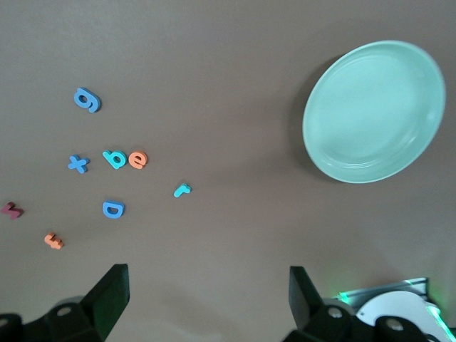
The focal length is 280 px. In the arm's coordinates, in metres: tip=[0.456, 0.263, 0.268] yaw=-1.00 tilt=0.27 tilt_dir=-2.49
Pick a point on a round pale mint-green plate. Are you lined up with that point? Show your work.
Round pale mint-green plate: at (375, 105)
Where the gripper would land: (216, 144)
Error right in the image ≈ 0.231 m
Error up in the image ≈ 0.057 m
Image right, in the arm's axes = (cos(yaw), sin(yaw)) = (cos(-1.00), sin(-1.00)) = (0.540, -0.841)
Image up, in the arm's axes = (-sin(yaw), cos(yaw)) = (0.841, 0.540)
Move = error right × image right + error up × image up = 0.231 × (0.540, -0.841) + 0.057 × (0.841, 0.540) = (0.173, -0.163) m
New position = tip + move = (0.456, 0.263) + (0.173, -0.163) = (0.629, 0.100) m
Length of the move = √(0.173² + (-0.163)²) = 0.238 m
Lined up (within 0.02 m)? 0.238 ≥ 0.02, so no
